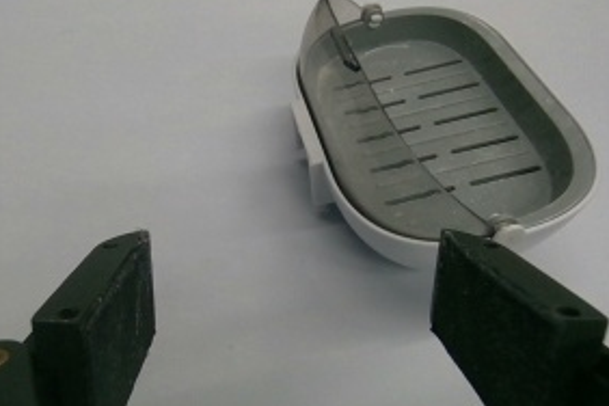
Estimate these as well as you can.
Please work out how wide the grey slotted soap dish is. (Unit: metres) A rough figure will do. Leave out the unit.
0.10

